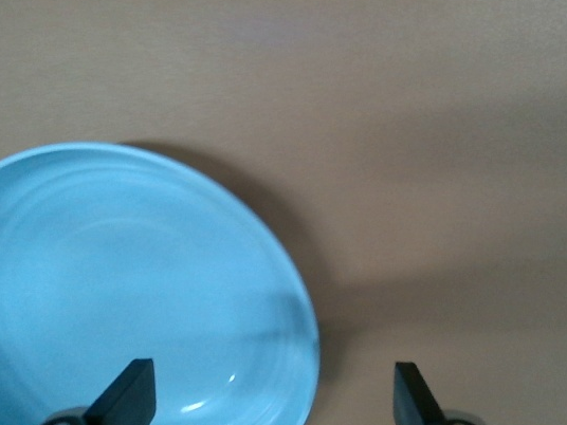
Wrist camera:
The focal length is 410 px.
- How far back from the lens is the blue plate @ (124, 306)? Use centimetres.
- 21.9cm
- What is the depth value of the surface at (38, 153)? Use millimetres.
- 180mm
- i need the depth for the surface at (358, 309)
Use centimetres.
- 20.5cm
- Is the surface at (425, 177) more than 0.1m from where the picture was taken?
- Yes
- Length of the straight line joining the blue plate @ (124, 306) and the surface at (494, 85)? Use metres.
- 0.208m
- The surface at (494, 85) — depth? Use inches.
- 6.7in
